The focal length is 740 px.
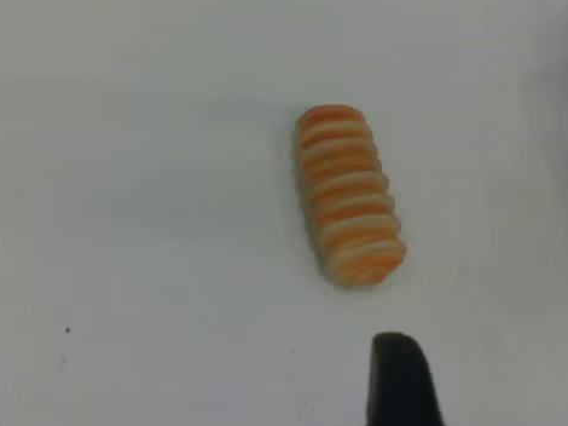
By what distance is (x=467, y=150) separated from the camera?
61.1 cm

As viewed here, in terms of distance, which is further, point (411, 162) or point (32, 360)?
point (411, 162)

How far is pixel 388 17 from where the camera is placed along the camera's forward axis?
67.0cm

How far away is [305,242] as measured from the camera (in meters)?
0.55

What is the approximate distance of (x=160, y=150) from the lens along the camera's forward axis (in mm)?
576

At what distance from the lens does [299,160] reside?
578 millimetres

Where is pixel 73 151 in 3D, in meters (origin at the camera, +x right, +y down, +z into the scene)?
(-0.161, -0.047, 0.566)

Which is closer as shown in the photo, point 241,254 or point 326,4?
point 241,254

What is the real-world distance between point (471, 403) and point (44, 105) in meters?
0.39

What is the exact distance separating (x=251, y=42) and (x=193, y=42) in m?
0.05

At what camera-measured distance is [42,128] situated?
1.878 feet

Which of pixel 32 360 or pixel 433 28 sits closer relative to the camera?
pixel 32 360

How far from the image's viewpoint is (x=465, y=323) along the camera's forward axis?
0.54 m

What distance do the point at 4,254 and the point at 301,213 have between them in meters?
0.22

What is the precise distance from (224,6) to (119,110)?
14.3 centimetres

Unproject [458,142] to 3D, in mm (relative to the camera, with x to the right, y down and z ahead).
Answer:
(144, -58, 614)

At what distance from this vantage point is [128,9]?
0.64 meters

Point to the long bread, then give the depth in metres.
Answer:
(349, 194), 0.529 metres
